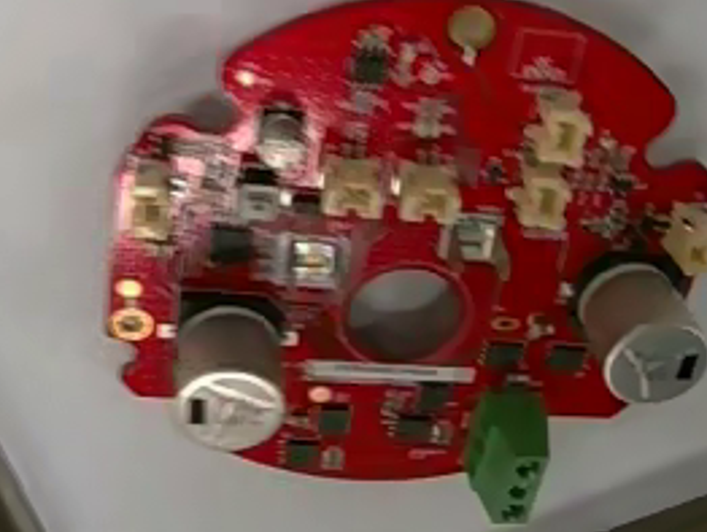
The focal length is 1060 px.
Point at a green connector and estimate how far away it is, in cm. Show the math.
Position in the image: (505, 457)
Endpoints: (494, 519), (520, 389)
Apparent span = √((520 - 494)² + (519 - 389)²) = 133 px
Actual span ≈ 2.1 cm
Distance from the camera = focal length · actual span / apparent span = 1060 · 2.1 / 133 = 16.7 cm
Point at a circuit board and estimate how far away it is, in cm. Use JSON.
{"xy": [487, 171], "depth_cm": 15.4}
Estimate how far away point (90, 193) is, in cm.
16.1
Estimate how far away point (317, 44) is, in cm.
14.3
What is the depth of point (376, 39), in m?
0.14
